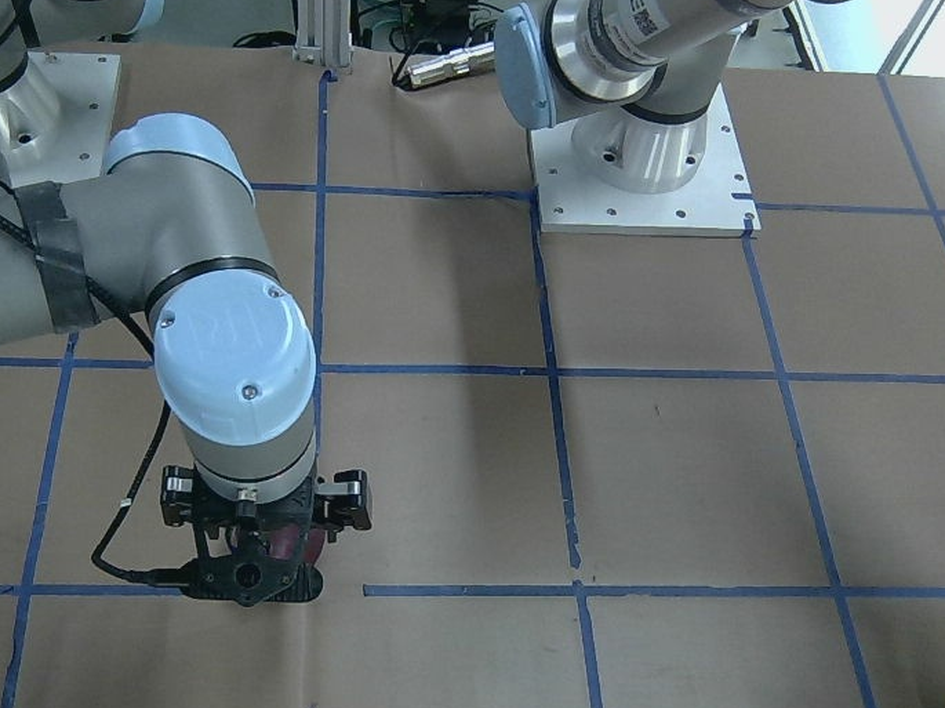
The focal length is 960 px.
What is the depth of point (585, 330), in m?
1.008
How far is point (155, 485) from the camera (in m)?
0.899
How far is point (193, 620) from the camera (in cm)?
83.4
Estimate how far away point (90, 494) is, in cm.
89.6
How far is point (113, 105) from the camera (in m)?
1.126
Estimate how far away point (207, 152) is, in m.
0.526
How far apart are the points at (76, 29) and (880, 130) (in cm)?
95.0
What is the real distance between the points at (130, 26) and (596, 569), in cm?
72.3
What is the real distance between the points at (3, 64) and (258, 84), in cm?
30.4
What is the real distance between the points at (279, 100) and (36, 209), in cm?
72.7
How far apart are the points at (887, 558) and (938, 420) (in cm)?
18.2
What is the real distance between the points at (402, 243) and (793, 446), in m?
0.458
